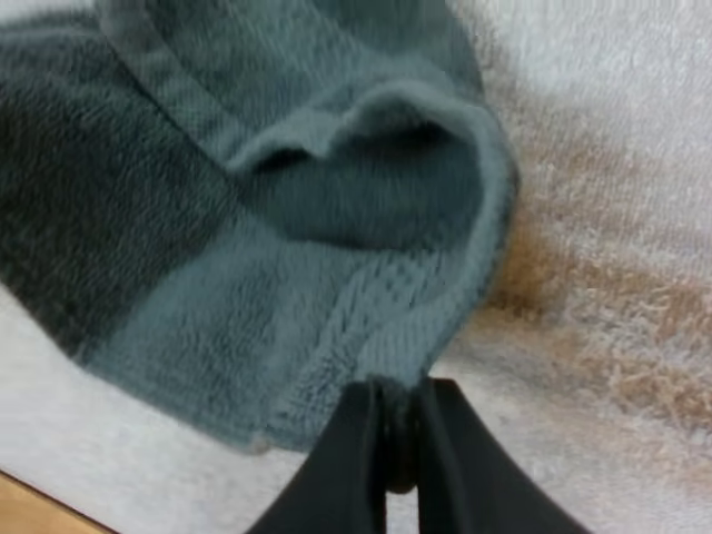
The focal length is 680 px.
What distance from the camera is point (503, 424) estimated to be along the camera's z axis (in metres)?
0.301

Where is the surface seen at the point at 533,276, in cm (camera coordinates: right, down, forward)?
(7.3, -0.1, 29.3)

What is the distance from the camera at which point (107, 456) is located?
1.225 feet

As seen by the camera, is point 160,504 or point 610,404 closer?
point 610,404

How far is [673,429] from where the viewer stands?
0.274 meters

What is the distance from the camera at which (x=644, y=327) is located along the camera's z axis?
0.277m

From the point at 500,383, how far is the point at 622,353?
0.053 metres

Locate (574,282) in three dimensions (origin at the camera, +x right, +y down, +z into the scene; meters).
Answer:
(0.089, 0.002, 0.287)

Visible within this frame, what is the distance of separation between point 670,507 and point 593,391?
0.176ft

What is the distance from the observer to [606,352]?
0.928 ft

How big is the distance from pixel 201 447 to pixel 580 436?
18.7cm

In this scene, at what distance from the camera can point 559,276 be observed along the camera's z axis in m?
0.289

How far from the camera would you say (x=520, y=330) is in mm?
296

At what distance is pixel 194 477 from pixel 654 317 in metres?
0.236

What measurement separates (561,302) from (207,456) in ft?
0.633

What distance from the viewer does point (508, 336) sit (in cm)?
29.8

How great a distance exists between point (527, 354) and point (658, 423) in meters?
0.057

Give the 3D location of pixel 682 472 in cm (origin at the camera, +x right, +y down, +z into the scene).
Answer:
(12.7, 7.8, 27.3)

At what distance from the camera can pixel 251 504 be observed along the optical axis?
0.341 m

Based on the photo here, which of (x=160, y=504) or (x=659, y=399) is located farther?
(x=160, y=504)

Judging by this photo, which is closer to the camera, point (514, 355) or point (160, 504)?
point (514, 355)
